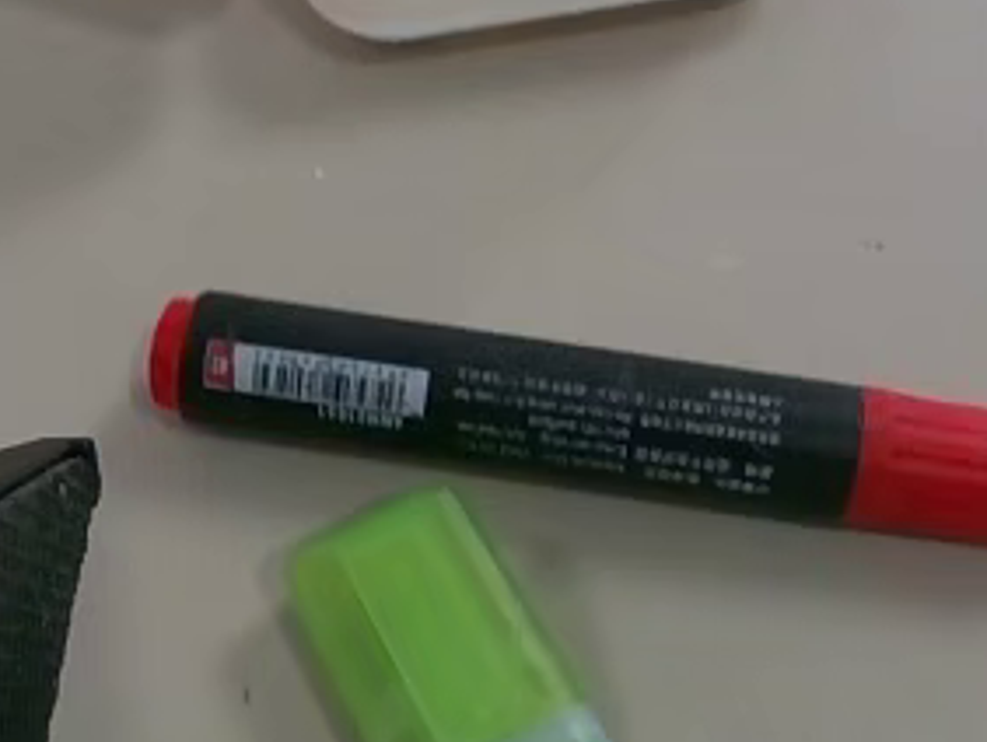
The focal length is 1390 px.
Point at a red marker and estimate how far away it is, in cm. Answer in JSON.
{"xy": [733, 439], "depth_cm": 15.9}
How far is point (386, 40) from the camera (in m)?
0.207
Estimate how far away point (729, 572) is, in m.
0.162
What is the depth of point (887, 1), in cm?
21.3
